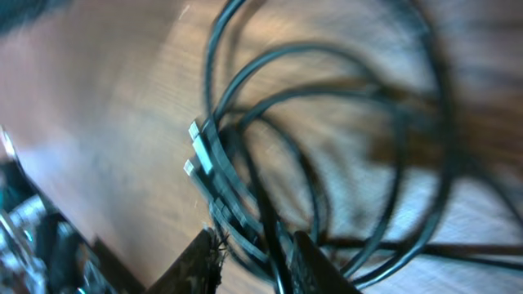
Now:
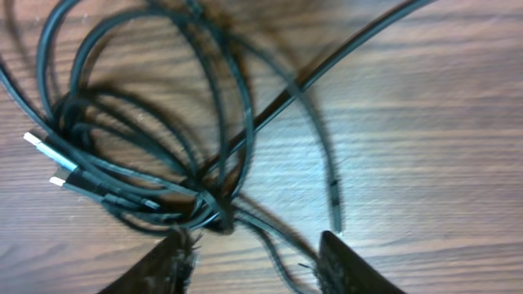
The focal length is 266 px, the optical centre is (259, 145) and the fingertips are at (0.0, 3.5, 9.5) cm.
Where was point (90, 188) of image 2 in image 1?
[209, 187]
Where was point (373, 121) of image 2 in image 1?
out of view
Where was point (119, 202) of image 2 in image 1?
[224, 211]
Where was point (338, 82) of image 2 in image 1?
out of view
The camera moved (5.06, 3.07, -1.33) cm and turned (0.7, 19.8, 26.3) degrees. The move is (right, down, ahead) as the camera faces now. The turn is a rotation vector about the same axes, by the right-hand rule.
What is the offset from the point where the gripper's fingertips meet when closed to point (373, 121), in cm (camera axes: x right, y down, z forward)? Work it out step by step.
Match in image 1: out of view, so can't triangulate
Estimated depth ≈ 12.8 cm
Right of the camera = (x - centre x) × depth / focal length = (373 - 259) × 12.8 / 266 = 5.5 cm
Down from the camera = (y - centre y) × depth / focal length = (121 - 145) × 12.8 / 266 = -1.2 cm
From the fingertips = (right, down, depth) - fingertips = (5.5, -1.2, 12.8) - (0.0, 3.5, 9.5) = (5.5, -4.7, 3.3) cm
Would closing now pinch that exact spot? no
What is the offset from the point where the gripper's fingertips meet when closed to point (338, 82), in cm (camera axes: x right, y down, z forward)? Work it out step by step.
Match in image 1: out of view, so can't triangulate
Estimated depth ≈ 12.0 cm
Right of the camera = (x - centre x) × depth / focal length = (338 - 259) × 12.0 / 266 = 3.6 cm
Down from the camera = (y - centre y) × depth / focal length = (82 - 145) × 12.0 / 266 = -2.8 cm
From the fingertips = (right, down, depth) - fingertips = (3.6, -2.8, 12.0) - (0.0, 3.5, 9.5) = (3.6, -6.3, 2.5) cm
Would closing now pinch that exact spot? no
